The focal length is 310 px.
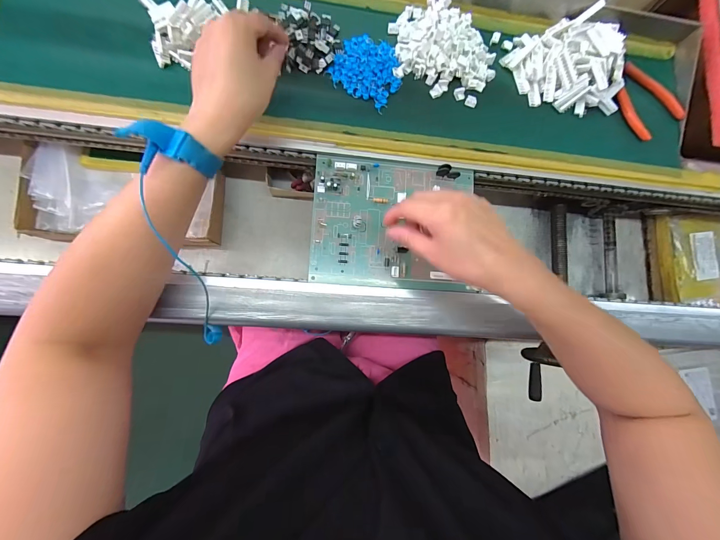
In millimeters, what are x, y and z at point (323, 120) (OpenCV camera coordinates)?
(-42, -171, 359)

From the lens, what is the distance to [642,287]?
1.660ft

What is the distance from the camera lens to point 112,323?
24.4 cm

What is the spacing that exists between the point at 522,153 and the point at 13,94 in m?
0.535

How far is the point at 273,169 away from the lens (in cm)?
42.5

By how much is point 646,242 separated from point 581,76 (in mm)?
307

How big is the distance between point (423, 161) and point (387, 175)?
44 mm

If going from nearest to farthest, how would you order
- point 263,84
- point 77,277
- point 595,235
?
1. point 77,277
2. point 263,84
3. point 595,235

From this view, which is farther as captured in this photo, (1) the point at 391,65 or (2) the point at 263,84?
(1) the point at 391,65

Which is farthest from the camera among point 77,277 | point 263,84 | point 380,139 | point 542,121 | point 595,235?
point 595,235

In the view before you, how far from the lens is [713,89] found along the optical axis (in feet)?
1.301

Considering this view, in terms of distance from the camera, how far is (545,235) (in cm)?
49.1

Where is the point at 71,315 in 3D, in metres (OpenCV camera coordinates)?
(-0.209, 0.033, 0.228)

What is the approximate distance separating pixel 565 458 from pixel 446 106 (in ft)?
2.162

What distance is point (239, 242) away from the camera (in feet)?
1.413

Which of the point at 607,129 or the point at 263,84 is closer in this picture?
the point at 263,84

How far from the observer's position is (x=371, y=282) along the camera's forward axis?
35.1cm

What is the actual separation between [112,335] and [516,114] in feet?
1.578

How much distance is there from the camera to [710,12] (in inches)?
15.79

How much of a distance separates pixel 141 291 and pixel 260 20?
24.8 centimetres

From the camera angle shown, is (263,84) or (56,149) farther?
(56,149)

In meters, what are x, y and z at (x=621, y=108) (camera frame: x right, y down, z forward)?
(0.326, -0.202, 0.391)

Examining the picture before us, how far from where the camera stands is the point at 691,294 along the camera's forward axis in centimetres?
49.8
